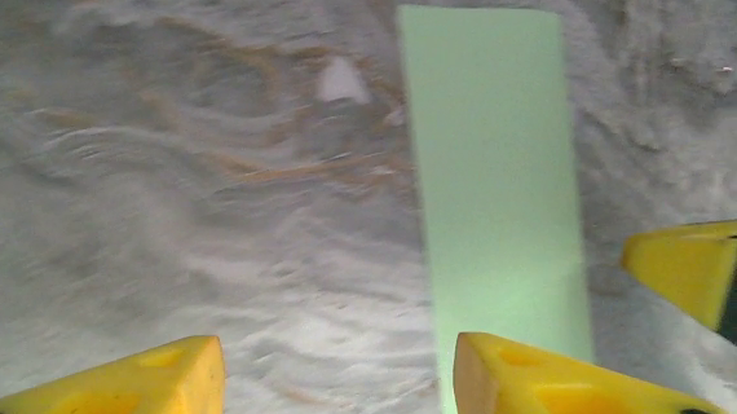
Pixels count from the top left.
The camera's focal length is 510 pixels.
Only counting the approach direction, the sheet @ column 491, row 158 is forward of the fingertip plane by 14.2 cm.
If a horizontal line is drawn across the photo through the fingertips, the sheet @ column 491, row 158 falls above it.
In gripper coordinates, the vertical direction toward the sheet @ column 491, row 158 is down.
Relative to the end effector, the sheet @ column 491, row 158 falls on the right.
